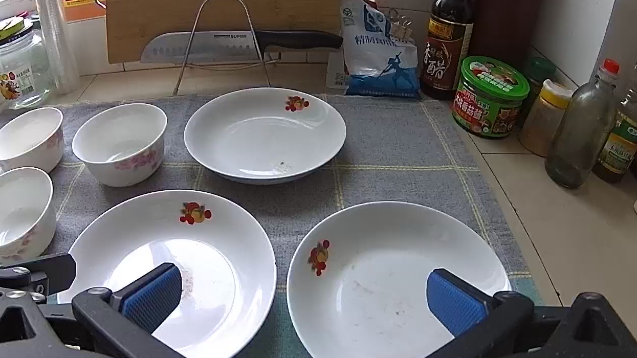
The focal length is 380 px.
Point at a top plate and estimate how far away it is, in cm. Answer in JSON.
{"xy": [251, 136], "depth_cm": 44.5}
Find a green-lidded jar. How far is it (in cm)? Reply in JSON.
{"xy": [490, 94], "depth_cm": 43.6}
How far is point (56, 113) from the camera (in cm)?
39.7
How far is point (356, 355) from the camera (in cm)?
25.3
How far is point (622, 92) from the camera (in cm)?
36.8
